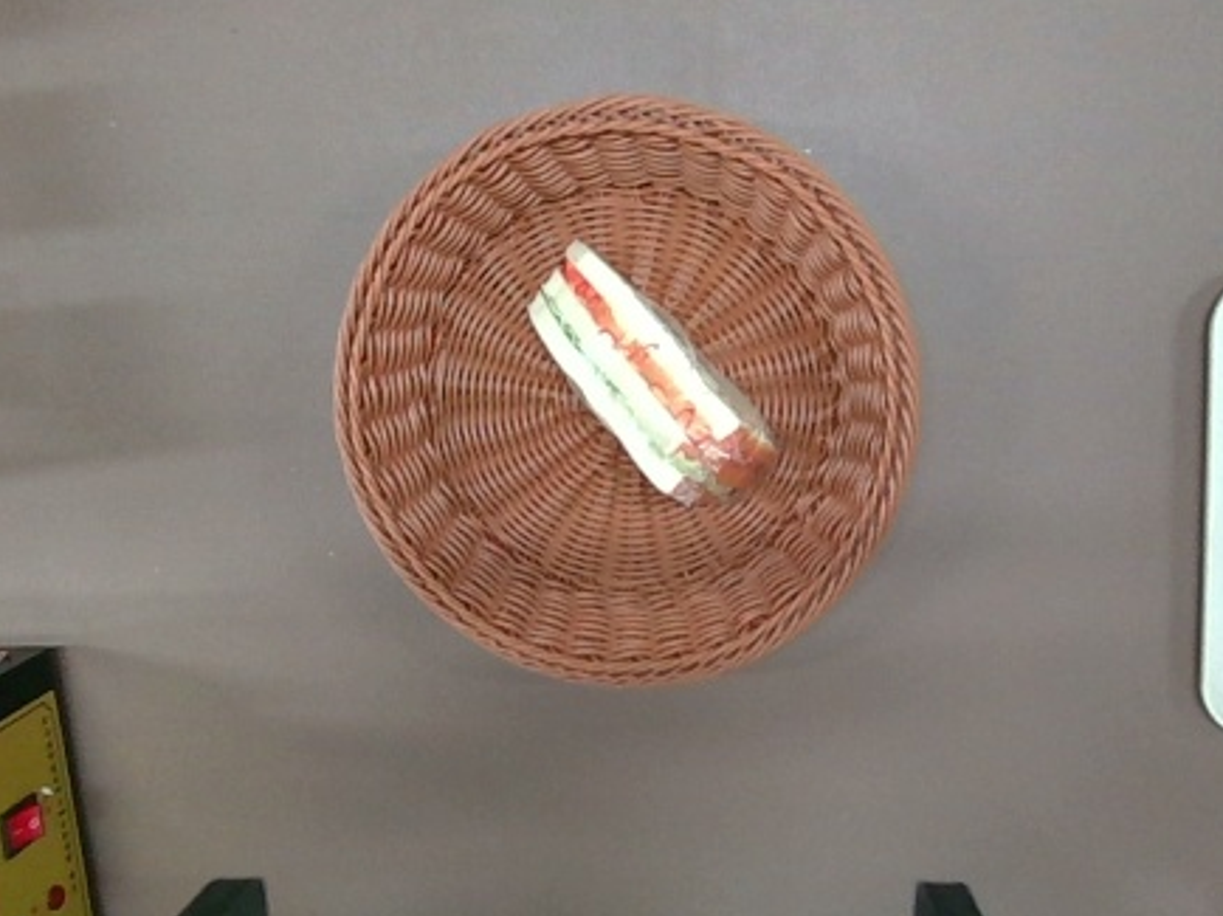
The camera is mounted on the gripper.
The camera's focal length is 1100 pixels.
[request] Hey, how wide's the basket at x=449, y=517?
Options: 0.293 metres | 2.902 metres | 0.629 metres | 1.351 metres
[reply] 0.293 metres
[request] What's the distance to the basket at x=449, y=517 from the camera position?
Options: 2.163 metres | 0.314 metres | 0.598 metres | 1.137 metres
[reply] 0.598 metres
